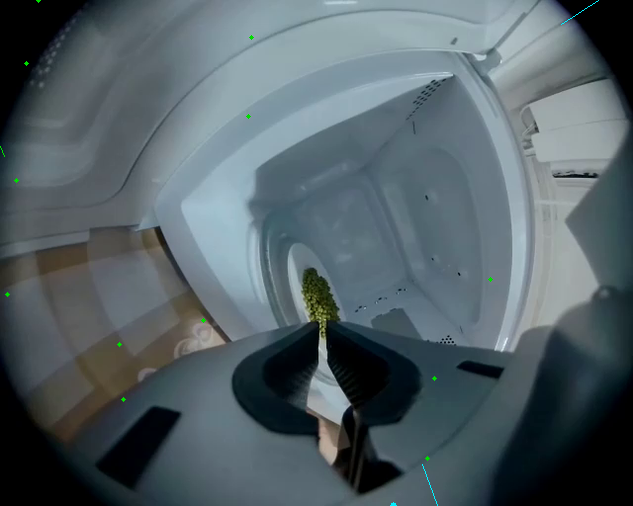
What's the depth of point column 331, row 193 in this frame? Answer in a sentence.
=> Point column 331, row 193 appears at a camera distance of 10.6 inches.
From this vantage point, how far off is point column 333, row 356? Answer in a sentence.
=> Point column 333, row 356 is at a depth of 3.6 inches.
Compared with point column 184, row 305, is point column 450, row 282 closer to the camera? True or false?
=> False.
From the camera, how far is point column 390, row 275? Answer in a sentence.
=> Along the camera's viewing axis, point column 390, row 275 is 12.1 inches out.
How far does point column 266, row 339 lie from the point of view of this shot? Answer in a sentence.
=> The range from the camera to point column 266, row 339 is 3.0 inches.
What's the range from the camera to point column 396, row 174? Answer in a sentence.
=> Looking through the camera, point column 396, row 174 is about 7.8 inches away.
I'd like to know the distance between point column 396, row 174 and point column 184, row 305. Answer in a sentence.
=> Measured point to point, point column 396, row 174 and point column 184, row 305 are 11.2 inches apart.
